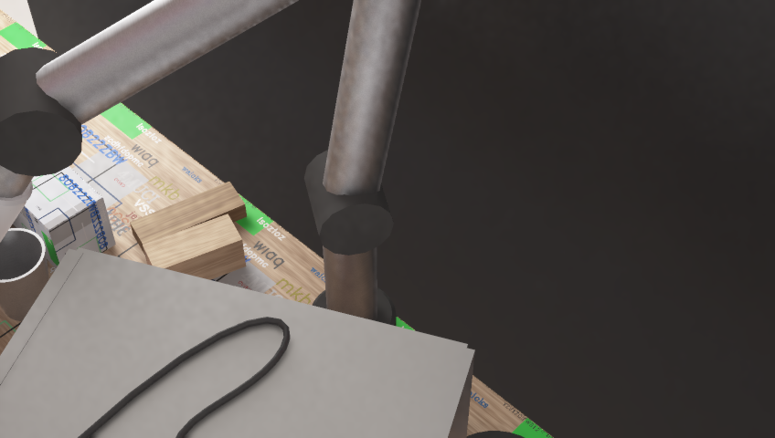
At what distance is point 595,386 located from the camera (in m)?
1.260

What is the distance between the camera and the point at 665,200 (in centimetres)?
101.0

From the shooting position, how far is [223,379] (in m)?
0.728

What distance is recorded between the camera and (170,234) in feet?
3.881

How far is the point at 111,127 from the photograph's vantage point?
1351 mm

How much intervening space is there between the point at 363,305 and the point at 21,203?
0.337m

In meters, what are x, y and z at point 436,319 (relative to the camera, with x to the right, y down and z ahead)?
(0.061, 0.126, 1.438)

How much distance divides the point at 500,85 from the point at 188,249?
35.6 cm

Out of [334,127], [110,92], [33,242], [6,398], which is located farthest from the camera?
[33,242]

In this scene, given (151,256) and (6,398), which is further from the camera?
(151,256)

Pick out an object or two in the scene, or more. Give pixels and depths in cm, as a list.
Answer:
- cup (15, 264): 117.1 cm

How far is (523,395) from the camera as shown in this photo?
4.550ft

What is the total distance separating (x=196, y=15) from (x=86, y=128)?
59.6cm

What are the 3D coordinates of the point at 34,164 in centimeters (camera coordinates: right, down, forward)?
(-25.8, -4.0, 84.1)

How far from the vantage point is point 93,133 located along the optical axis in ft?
4.408

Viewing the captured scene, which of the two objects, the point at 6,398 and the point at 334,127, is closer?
the point at 6,398

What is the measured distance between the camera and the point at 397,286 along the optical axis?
1.465 m

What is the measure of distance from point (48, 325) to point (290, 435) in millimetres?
183
